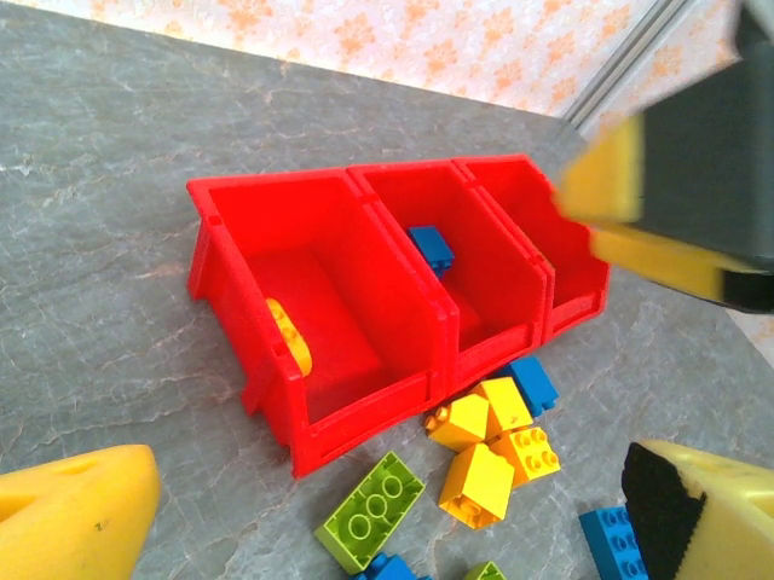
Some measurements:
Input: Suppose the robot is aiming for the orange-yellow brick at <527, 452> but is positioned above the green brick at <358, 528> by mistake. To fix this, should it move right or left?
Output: Right
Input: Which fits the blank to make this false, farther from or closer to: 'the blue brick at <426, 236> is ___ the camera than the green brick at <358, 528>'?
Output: Closer to
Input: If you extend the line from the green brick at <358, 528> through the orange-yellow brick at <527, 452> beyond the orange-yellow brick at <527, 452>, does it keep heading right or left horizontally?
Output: Right
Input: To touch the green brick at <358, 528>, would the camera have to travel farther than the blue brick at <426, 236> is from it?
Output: No
